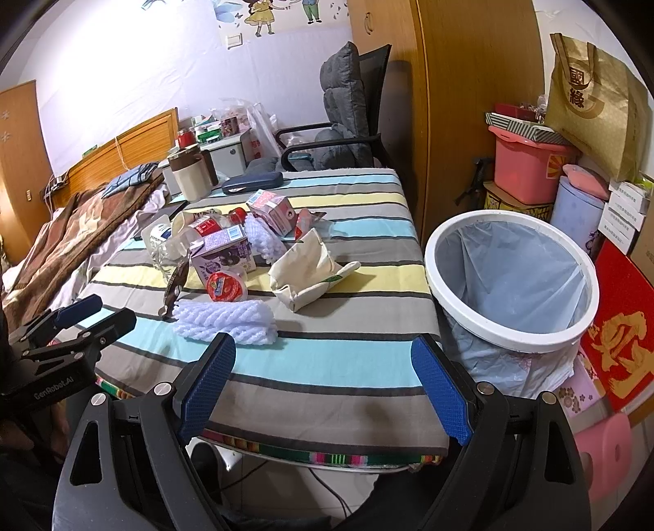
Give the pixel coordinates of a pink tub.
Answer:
[527, 168]

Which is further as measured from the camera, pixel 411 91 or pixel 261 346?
pixel 411 91

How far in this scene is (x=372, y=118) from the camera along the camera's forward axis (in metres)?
0.60

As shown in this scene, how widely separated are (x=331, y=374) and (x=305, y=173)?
1.593 feet

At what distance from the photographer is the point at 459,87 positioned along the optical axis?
1.642 feet

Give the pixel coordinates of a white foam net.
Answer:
(224, 321)

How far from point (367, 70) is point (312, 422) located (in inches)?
29.93

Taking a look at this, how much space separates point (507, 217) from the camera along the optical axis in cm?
29.9

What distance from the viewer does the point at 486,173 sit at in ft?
2.17

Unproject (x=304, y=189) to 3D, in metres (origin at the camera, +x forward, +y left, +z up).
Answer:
(0.490, 0.032, 0.164)

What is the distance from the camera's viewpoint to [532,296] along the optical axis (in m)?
0.28

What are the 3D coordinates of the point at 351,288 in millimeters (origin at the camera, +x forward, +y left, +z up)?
(258, -32, -19)

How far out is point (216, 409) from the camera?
0.17 m

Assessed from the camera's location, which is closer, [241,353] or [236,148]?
[241,353]

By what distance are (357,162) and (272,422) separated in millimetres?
687

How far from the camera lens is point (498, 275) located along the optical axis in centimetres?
34.0

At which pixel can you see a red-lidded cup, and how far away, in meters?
(225, 286), 0.250 meters

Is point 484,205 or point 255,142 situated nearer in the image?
point 484,205

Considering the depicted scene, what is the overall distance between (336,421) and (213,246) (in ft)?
0.71

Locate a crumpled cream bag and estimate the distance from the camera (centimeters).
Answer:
[313, 270], 25.3 centimeters

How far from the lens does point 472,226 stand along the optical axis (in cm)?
32.2

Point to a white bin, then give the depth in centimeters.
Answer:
(513,282), 31.7 centimeters
